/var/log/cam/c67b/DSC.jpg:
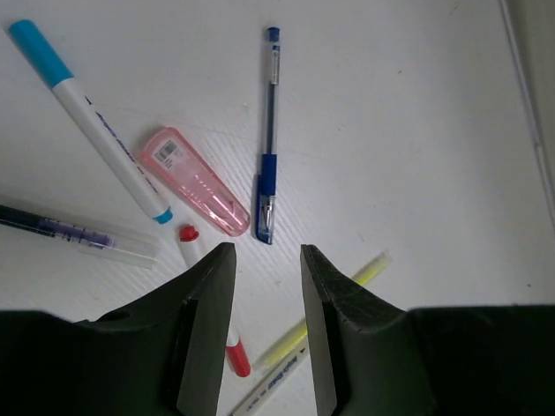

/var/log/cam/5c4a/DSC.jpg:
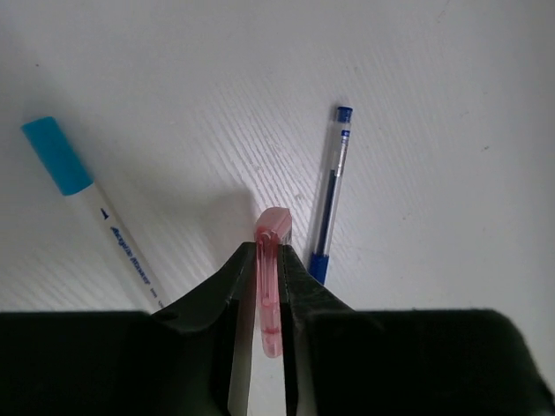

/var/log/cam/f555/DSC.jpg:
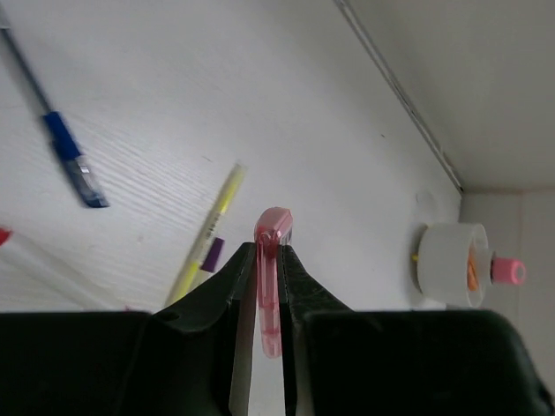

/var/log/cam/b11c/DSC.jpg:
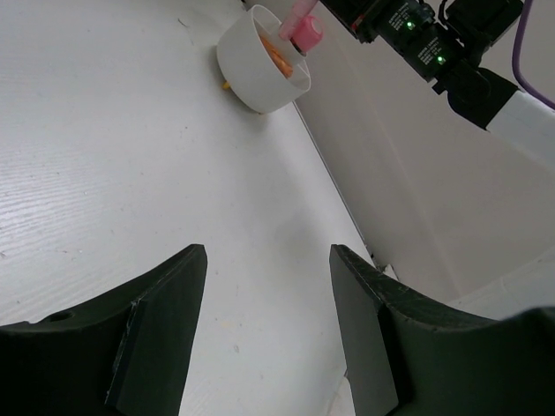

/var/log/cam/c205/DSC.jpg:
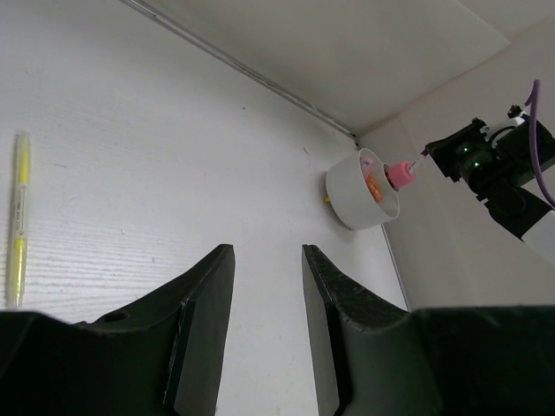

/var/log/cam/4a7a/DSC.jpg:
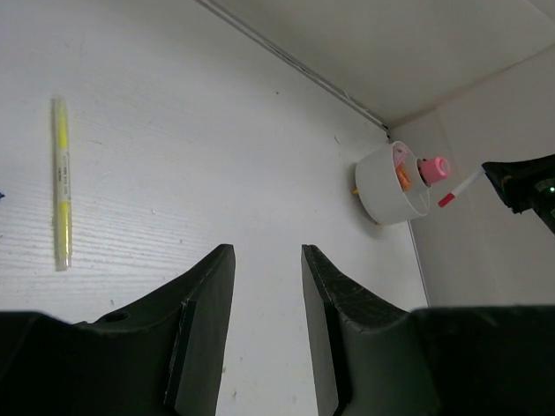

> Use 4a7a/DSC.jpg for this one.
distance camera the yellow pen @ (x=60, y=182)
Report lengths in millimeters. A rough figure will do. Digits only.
285
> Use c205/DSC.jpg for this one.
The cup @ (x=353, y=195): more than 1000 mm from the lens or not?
No.
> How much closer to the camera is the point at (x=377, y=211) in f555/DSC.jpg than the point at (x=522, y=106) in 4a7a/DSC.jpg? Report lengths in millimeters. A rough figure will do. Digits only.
227
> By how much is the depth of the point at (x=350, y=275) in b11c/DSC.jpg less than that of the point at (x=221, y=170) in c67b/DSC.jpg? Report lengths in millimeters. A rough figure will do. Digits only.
128
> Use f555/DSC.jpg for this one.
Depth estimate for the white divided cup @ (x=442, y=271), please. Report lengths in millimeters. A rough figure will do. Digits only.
572
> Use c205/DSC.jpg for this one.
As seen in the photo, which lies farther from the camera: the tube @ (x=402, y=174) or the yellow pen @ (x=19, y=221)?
tube
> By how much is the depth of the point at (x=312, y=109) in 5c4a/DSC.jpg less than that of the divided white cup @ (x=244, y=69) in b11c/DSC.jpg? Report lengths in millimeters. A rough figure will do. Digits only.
324
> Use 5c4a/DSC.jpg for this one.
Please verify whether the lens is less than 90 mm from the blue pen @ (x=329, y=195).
No.
